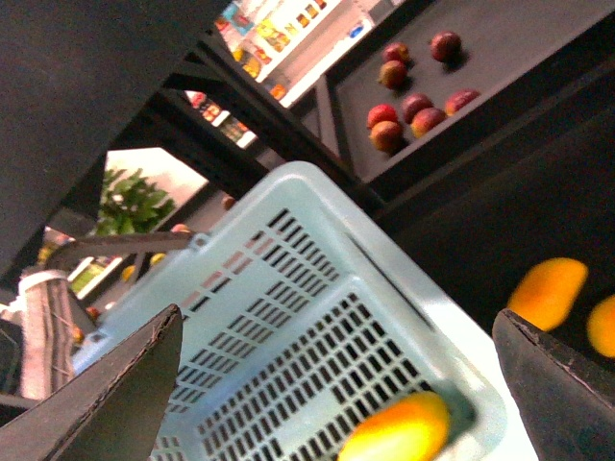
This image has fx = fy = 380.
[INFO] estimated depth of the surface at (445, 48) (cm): 92.2
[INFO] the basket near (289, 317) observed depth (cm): 49.4
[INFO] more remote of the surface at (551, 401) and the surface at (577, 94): surface at (577, 94)
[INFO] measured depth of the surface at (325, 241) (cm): 43.1
